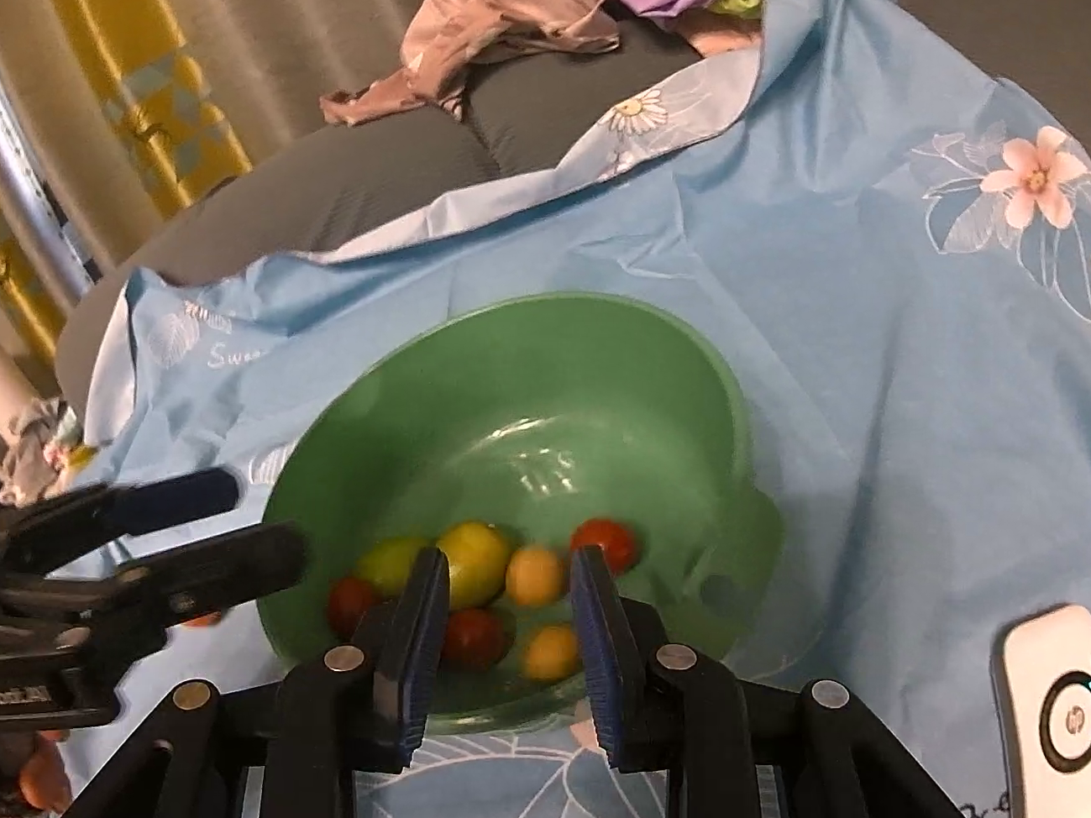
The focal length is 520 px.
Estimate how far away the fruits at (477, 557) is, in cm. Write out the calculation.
True size ≈ 3.7 cm
Endpoints: (468, 521), (489, 602)
Apparent size = √((489 − 468)² + (602 − 521)²) = 84 px
Depth = focal length × true size / apparent size = 520 × 3.7 / 84 = 22.9 cm
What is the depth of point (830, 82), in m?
0.362
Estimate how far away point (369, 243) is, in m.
0.532
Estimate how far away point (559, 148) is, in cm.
49.1
